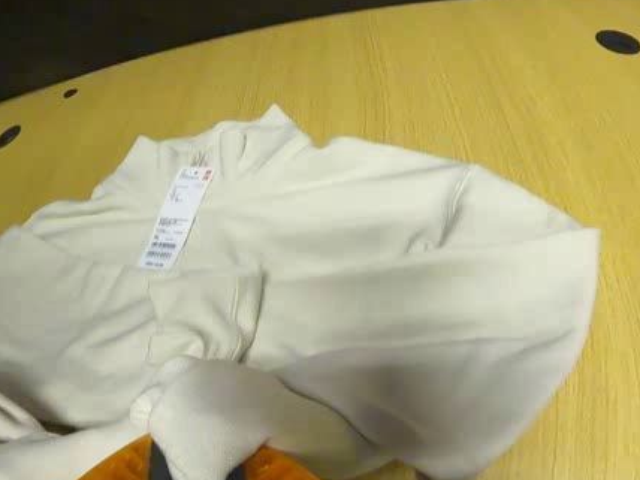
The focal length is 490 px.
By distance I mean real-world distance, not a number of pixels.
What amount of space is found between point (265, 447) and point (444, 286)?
0.188m

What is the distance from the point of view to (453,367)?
252mm

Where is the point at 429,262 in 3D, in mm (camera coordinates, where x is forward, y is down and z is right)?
(301, 16, 71)

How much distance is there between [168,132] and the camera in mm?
496

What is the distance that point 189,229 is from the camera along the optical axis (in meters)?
0.393

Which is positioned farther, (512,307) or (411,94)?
(411,94)

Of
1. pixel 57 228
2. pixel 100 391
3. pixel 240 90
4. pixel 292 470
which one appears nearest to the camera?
pixel 292 470

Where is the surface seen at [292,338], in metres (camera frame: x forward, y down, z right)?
(0.295, 0.070, -0.015)

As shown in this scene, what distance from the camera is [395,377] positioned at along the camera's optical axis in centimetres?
25.5

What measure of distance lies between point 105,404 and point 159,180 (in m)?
0.245

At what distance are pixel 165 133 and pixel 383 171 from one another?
0.260 meters

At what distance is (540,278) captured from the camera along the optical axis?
0.276 meters

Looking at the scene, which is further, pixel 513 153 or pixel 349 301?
pixel 513 153

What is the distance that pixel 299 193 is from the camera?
1.266ft

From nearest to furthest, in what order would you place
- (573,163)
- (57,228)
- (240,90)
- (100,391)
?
(100,391)
(573,163)
(57,228)
(240,90)

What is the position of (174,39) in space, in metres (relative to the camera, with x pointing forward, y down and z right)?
(0.552, -0.296, -0.175)

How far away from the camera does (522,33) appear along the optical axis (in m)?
0.456

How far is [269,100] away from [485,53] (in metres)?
0.240

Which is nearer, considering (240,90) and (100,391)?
(100,391)

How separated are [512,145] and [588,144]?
7.0cm

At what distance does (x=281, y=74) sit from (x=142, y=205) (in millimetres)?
234

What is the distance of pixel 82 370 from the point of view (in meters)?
0.310

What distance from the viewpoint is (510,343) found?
25.7cm
